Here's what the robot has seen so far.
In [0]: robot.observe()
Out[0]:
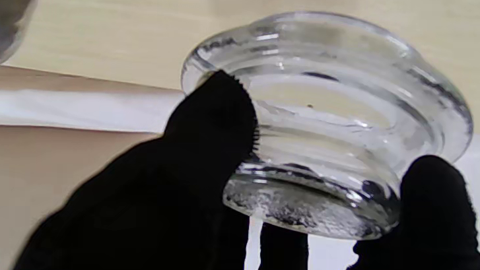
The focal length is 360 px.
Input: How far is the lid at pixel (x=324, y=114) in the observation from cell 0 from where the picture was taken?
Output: 3.7 inches
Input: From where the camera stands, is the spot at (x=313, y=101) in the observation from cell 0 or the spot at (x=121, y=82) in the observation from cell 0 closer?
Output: the spot at (x=313, y=101) in the observation from cell 0
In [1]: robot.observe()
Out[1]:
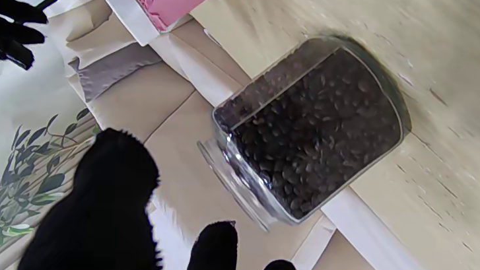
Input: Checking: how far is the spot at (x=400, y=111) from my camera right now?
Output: 10.1 inches
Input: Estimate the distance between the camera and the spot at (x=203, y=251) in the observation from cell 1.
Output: 4.8 inches
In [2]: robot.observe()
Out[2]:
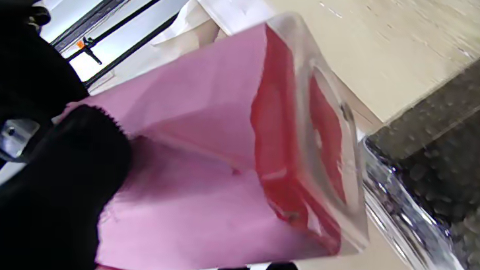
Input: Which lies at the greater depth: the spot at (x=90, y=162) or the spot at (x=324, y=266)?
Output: the spot at (x=324, y=266)
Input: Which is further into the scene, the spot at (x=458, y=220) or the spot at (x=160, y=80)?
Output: the spot at (x=458, y=220)
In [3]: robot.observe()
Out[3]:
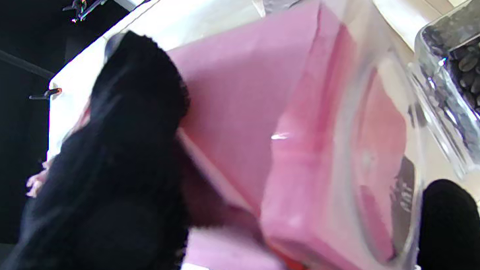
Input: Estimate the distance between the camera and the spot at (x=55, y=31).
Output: 128.8 inches
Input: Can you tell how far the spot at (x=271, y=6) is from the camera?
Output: 34.7 inches
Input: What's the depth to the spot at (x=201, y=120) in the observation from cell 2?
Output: 3.4 inches
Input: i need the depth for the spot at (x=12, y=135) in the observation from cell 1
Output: 33.7 inches
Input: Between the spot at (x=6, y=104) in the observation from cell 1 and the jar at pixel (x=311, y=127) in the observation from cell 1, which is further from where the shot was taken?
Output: the spot at (x=6, y=104) in the observation from cell 1
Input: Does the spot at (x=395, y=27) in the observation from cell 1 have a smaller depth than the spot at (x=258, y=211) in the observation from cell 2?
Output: nope
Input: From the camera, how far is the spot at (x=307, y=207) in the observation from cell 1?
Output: 10.2 inches
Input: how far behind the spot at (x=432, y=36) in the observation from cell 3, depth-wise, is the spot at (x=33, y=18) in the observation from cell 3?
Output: 112.4 inches
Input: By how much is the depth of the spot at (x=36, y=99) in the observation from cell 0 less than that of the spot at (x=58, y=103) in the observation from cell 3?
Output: 37.5 inches
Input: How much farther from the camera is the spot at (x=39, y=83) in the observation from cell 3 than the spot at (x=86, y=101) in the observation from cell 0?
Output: 97.5 inches
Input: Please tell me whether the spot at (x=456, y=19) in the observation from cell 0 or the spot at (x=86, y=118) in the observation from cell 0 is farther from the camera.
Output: the spot at (x=86, y=118) in the observation from cell 0
